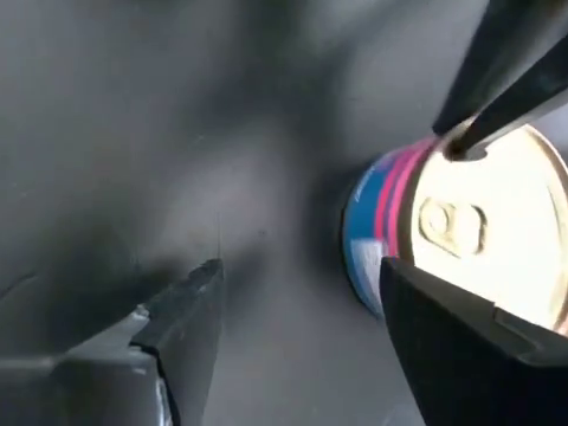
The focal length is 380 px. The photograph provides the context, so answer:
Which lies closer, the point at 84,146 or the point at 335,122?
the point at 84,146

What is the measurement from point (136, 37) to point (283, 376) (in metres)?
0.133

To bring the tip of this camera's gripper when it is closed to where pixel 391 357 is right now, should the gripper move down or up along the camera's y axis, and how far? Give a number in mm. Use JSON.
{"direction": "down", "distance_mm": 44}

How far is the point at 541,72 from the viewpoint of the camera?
109mm

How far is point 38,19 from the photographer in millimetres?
116

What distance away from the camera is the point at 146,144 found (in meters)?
0.128

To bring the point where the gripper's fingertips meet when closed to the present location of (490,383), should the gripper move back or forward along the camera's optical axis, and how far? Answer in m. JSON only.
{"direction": "back", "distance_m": 0.047}

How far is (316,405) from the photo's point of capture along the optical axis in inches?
5.93

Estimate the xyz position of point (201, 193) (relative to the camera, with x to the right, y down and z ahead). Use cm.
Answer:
(-2.9, -0.7, 13.5)

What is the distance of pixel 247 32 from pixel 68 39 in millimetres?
64

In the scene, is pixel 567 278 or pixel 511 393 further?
pixel 567 278

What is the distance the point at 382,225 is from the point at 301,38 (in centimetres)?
8.3

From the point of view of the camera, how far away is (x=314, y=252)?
0.154m

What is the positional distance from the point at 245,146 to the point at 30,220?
0.247ft

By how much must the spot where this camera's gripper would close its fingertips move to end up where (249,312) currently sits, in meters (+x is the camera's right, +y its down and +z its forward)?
(-0.017, 0.018, 0.031)

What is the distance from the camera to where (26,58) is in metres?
0.113

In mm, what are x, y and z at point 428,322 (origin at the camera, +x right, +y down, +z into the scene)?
(29, 22, 80)

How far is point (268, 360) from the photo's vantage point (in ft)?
0.468

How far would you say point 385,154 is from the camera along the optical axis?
168mm

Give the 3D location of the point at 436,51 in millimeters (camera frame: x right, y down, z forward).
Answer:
(74, -78, 191)

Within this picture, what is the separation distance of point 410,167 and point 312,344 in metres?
0.076

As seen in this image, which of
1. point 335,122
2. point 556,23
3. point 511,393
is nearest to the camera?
point 511,393

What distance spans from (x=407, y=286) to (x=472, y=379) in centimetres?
2.5

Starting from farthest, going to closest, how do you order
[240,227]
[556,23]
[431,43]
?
1. [431,43]
2. [240,227]
3. [556,23]

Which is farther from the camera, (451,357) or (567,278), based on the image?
(567,278)

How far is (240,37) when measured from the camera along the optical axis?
0.146 m

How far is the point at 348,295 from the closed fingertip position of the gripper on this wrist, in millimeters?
57
